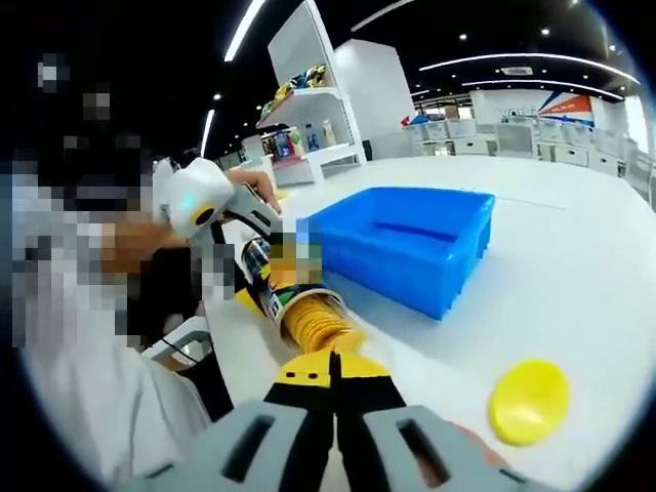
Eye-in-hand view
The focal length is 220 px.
### Tell me the distance from the camera to the spot at [369, 122]. Use centimeters. Return JSON.
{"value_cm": 247.6}

### What's the distance to the spot at [196, 334] from the camera position, in centimeters? Return JSON.
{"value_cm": 37.2}

### Is it the case that the spot at [479, 333] is closer to the camera than the spot at [287, 69]? Return JSON.
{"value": true}

### Which object, the spot at [467, 366] or the spot at [341, 148], has more distance to the camera? Return JSON.
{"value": "spot at [341, 148]"}

### Estimate how far from the lens the spot at [321, 306] is. Use centimeters. Return JSON.
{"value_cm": 16.4}

